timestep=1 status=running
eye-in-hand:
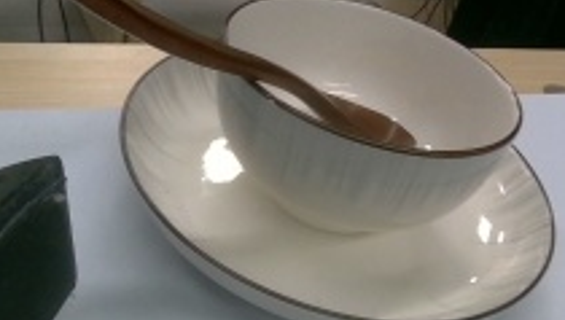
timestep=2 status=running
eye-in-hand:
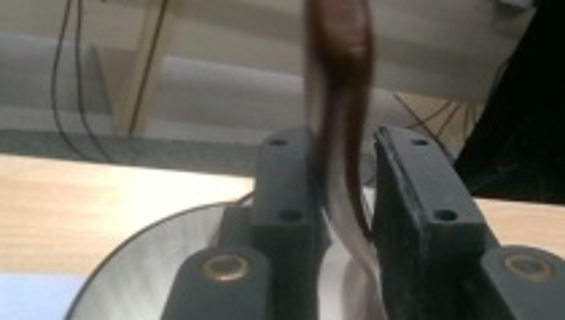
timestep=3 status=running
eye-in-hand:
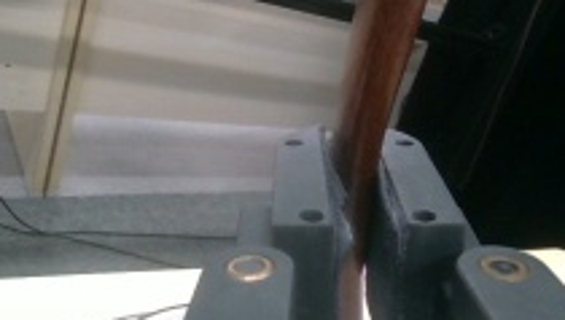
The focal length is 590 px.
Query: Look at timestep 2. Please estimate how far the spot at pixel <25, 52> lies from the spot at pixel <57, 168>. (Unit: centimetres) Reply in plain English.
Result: Looks like 147.9cm.
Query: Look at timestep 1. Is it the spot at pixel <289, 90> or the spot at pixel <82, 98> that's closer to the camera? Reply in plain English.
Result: That would be the spot at pixel <289, 90>.
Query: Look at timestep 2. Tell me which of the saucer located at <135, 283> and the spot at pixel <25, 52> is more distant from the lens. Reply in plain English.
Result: The spot at pixel <25, 52>, it's more distant.
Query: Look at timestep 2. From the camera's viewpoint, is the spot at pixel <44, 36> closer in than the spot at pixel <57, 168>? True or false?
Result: False.
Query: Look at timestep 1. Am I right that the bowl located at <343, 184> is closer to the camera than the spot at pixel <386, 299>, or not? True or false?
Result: True.
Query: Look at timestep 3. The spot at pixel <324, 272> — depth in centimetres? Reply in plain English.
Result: The camera is 7.9cm from the spot at pixel <324, 272>.
